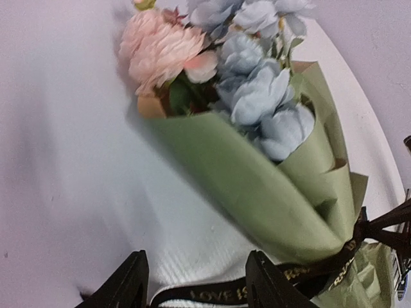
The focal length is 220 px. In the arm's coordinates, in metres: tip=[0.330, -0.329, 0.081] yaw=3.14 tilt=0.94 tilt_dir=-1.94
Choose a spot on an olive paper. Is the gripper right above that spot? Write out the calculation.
Olive paper: at (257, 192)
Going straight down, the gripper lands at: (158, 251)
Gap right in the image ≈ 0.051 m
Gap up in the image ≈ 0.040 m
Image right, in the arm's axes = (cos(yaw), sin(yaw)) = (cos(3.14), sin(3.14)) = (-1.000, 0.002)
Image up, in the arm's axes = (-sin(yaw), cos(yaw)) = (-0.002, -1.000)
Move = gap right × image right + gap up × image up = 0.051 × (-1.000, 0.002) + 0.040 × (-0.002, -1.000) = (-0.051, -0.040) m
Target = tip + move = (0.330, -0.329) + (-0.051, -0.040) = (0.279, -0.369) m
Length of the move = √((-0.051)² + (-0.040)²) = 0.065 m
Lined up (within 0.02 m)? 0.065 ≥ 0.02, so no
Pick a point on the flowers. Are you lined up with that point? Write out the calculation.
Flowers: at (212, 64)
Going straight down, the gripper lands at: (158, 251)
Gap right in the image ≈ 0.016 m
Gap up in the image ≈ 0.136 m
Image right, in the arm's axes = (cos(yaw), sin(yaw)) = (cos(3.14), sin(3.14)) = (-1.000, 0.002)
Image up, in the arm's axes = (-sin(yaw), cos(yaw)) = (-0.002, -1.000)
Move = gap right × image right + gap up × image up = 0.016 × (-1.000, 0.002) + 0.136 × (-0.002, -1.000) = (-0.016, -0.136) m
Target = tip + move = (0.330, -0.329) + (-0.016, -0.136) = (0.314, -0.465) m
Length of the move = √((-0.016)² + (-0.136)²) = 0.137 m
Lined up (within 0.02 m)? 0.137 ≥ 0.02, so no
